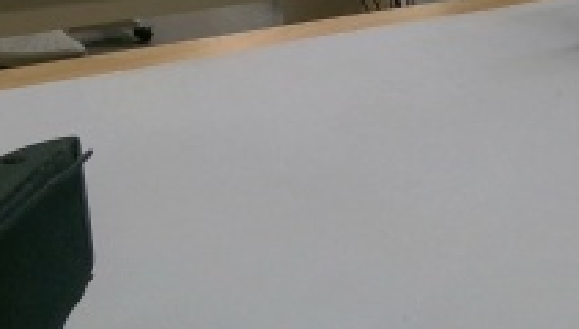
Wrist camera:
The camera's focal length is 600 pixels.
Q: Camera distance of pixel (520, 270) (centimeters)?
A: 25.3
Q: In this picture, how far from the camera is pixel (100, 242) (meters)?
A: 0.269
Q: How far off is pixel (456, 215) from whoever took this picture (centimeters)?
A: 28.8
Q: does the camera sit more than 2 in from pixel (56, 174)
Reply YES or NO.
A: YES
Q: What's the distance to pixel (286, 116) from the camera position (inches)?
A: 14.8
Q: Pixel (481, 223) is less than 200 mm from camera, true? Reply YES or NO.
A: NO
